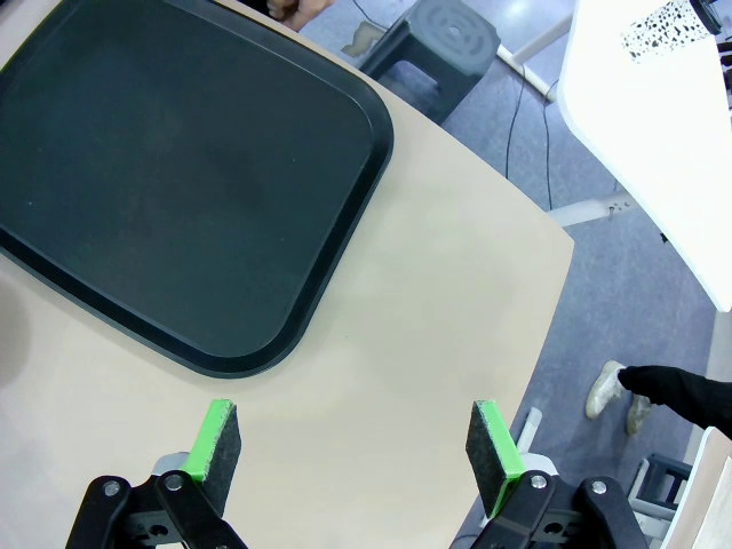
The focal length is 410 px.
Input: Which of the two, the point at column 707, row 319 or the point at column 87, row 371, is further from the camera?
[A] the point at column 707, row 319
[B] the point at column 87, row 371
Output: A
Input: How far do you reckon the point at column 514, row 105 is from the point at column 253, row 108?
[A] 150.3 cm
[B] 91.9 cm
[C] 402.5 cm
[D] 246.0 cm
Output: A
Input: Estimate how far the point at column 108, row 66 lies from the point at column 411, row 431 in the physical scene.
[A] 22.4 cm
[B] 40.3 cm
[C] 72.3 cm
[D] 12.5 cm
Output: B
